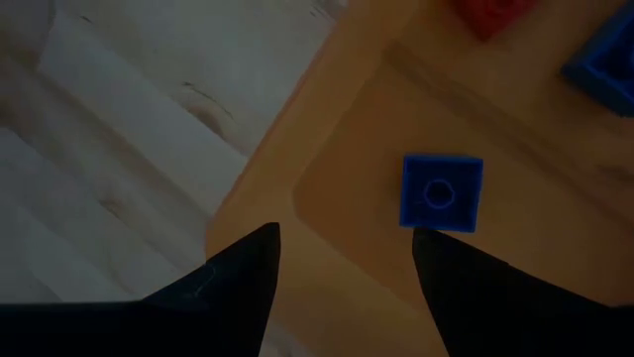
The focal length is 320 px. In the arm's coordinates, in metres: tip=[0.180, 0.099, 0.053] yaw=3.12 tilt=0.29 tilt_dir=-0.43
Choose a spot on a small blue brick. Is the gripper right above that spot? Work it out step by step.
Small blue brick: at (441, 193)
Going straight down, the gripper lands at: (371, 188)
Offset right in the picture ≈ 0.032 m
Offset up in the picture ≈ 0.005 m
Picture right, in the arm's axes = (cos(yaw), sin(yaw)) = (cos(3.12), sin(3.12)) = (-1.000, 0.022)
Picture up, in the arm's axes = (-sin(yaw), cos(yaw)) = (-0.022, -1.000)
Move = offset right × picture right + offset up × picture up = 0.032 × (-1.000, 0.022) + 0.005 × (-0.022, -1.000) = (-0.032, -0.004) m
New position = tip + move = (0.180, 0.099) + (-0.032, -0.004) = (0.148, 0.095) m
Length of the move = √((-0.032)² + (-0.004)²) = 0.032 m
Lined up (within 0.02 m)? 0.032 ≥ 0.02, so no
